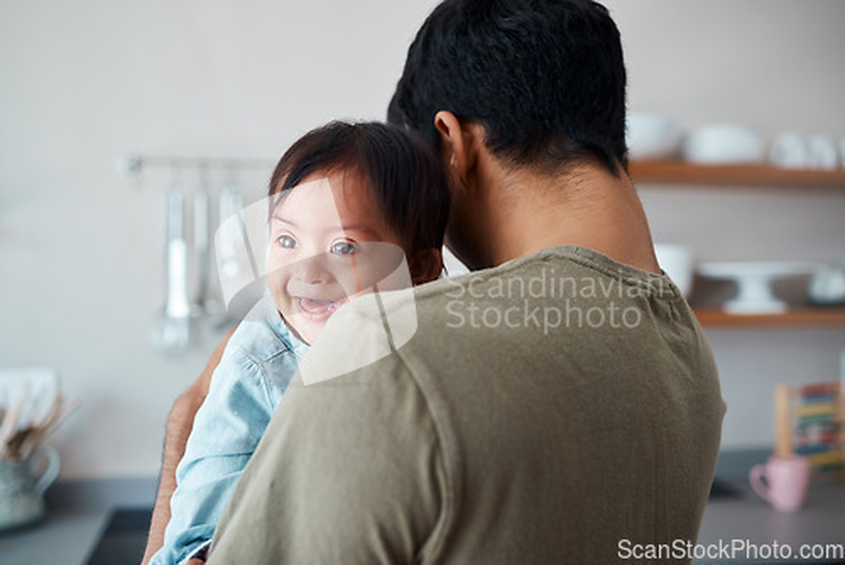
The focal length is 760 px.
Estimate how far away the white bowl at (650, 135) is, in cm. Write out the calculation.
Endpoints: (625, 135), (683, 135)
Actual size ≈ 15.8 cm
Apparent size = 683 - 625 = 58 px
Distance from the camera = focal length · actual size / apparent size = 760 · 15.8 / 58 = 207.0 cm
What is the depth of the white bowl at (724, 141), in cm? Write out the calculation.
Endpoints: (683, 143), (764, 144)
Actual size ≈ 22.8 cm
Apparent size = √((764 - 683)² + (144 - 143)²) = 81 px
Distance from the camera = focal length · actual size / apparent size = 760 · 22.8 / 81 = 213.9 cm
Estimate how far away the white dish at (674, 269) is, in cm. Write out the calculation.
Endpoints: (684, 245), (684, 299)
Actual size ≈ 14.7 cm
Apparent size = 299 - 245 = 54 px
Distance from the camera = focal length · actual size / apparent size = 760 · 14.7 / 54 = 206.9 cm
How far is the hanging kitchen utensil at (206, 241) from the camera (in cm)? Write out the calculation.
Endpoints: (204, 166), (204, 316)
Actual size ≈ 39.9 cm
Apparent size = 316 - 166 = 150 px
Distance from the camera = focal length · actual size / apparent size = 760 · 39.9 / 150 = 202.2 cm
